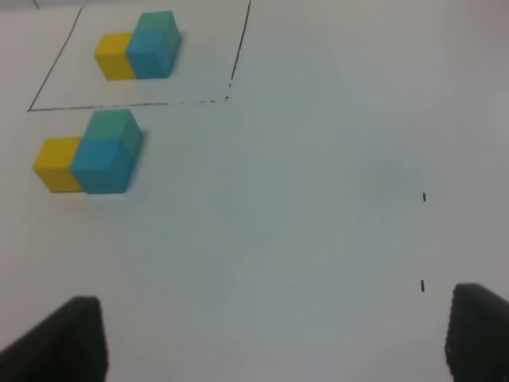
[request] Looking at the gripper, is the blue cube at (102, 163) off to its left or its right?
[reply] It's left for the blue cube at (102, 163).
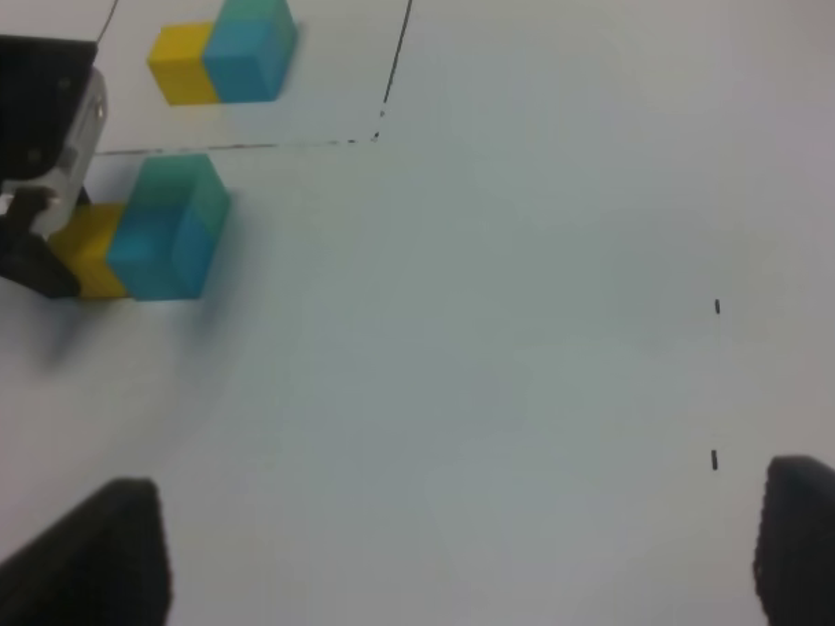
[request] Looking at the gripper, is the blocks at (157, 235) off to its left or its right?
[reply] It's left for the blocks at (157, 235).
